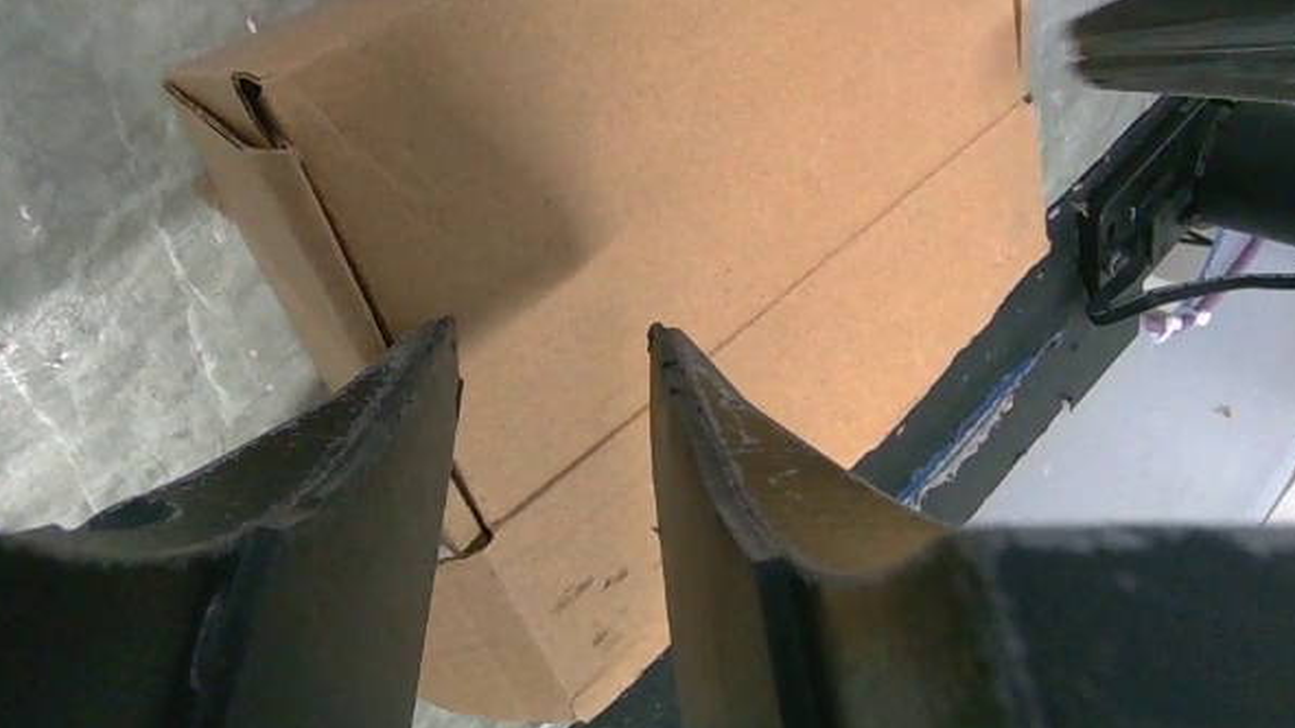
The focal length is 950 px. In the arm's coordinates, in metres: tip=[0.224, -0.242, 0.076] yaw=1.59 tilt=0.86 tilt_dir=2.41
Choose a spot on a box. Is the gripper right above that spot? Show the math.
Box: pixel (650, 116)
Where the gripper would land: (515, 321)
Gap right in the image ≈ 0.029 m
Gap up in the image ≈ 0.031 m
Image right, in the arm's axes = (cos(yaw), sin(yaw)) = (cos(1.59), sin(1.59)) = (-0.019, 1.000)
Image up, in the arm's axes = (-sin(yaw), cos(yaw)) = (-1.000, -0.019)
Move = gap right × image right + gap up × image up = 0.029 × (-0.019, 1.000) + 0.031 × (-1.000, -0.019) = (-0.032, 0.028) m
Goal = tip + move = (0.224, -0.242) + (-0.032, 0.028) = (0.192, -0.214) m
Length of the move = √((-0.032)² + 0.028²) = 0.043 m
Lined up (within 0.02 m)? 0.043 ≥ 0.02, so no
